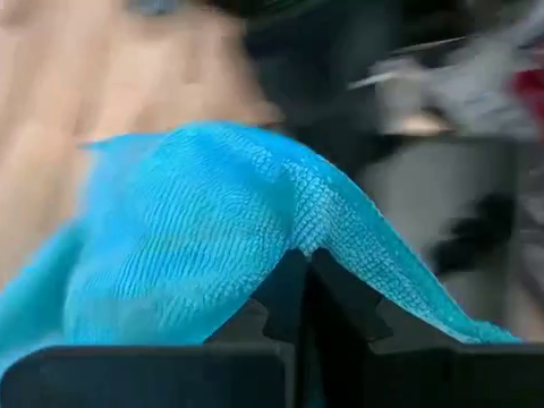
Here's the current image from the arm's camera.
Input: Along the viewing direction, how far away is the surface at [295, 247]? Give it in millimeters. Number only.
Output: 96
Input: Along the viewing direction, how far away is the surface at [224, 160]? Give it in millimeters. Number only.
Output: 114
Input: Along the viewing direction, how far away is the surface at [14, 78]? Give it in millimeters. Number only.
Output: 283
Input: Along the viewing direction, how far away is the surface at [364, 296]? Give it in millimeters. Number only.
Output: 74
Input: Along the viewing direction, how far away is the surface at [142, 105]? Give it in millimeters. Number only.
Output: 337
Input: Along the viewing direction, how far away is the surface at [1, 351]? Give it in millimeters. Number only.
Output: 175
